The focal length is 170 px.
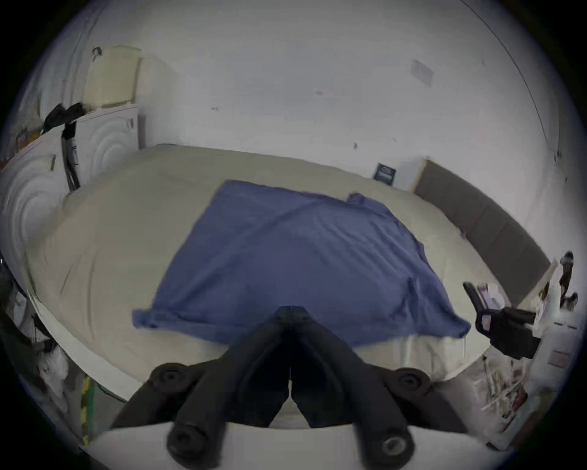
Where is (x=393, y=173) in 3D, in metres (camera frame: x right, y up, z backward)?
(0.770, 0.482, -1.144)

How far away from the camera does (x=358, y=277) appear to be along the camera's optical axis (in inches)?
12.66

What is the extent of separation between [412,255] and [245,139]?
1115mm

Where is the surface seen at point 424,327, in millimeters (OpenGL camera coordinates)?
(252, -177, -241)

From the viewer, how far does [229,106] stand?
0.859 meters

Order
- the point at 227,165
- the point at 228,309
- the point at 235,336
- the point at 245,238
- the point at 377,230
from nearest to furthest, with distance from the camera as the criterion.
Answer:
the point at 235,336
the point at 228,309
the point at 245,238
the point at 377,230
the point at 227,165

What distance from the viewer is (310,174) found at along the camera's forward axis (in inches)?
30.90

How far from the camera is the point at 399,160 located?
1078mm

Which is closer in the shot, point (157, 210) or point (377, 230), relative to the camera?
point (157, 210)

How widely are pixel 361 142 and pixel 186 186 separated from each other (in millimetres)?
1092

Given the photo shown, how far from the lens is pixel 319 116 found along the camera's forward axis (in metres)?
0.923

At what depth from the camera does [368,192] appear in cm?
78.7

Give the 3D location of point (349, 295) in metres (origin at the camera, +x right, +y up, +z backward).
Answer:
(0.097, -0.105, -0.283)

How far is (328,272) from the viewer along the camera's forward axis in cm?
31.6

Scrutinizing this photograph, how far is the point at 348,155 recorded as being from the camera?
42.58 inches

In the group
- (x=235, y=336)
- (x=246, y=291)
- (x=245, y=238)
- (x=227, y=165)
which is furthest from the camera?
(x=227, y=165)

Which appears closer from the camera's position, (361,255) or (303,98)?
(361,255)

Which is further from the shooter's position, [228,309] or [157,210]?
[157,210]

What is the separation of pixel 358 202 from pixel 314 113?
28.68 inches

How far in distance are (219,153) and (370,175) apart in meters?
1.030

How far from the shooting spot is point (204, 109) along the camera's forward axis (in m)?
0.848

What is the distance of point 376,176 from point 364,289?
1.137 metres

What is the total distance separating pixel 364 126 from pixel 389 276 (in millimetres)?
1052
